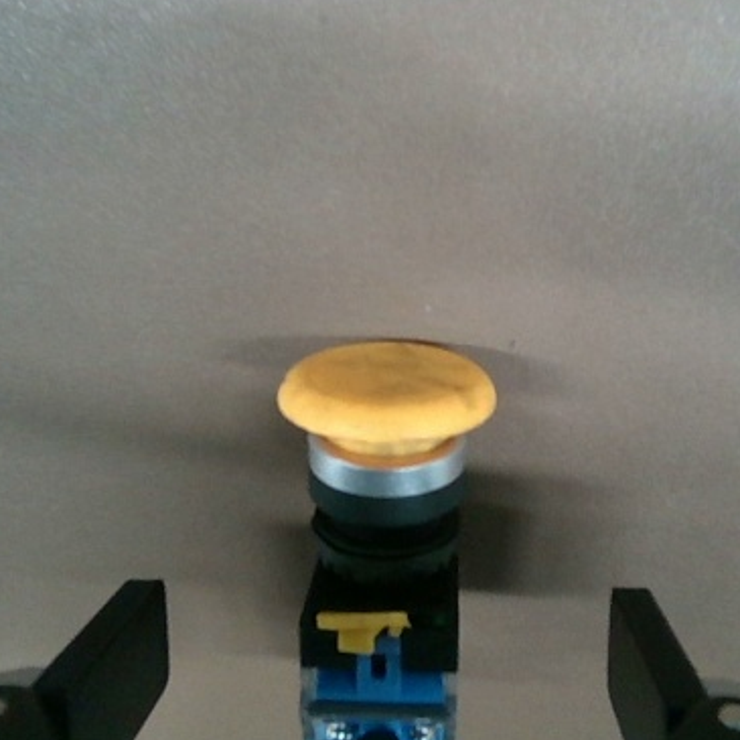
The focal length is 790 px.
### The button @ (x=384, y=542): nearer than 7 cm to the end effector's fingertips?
Yes

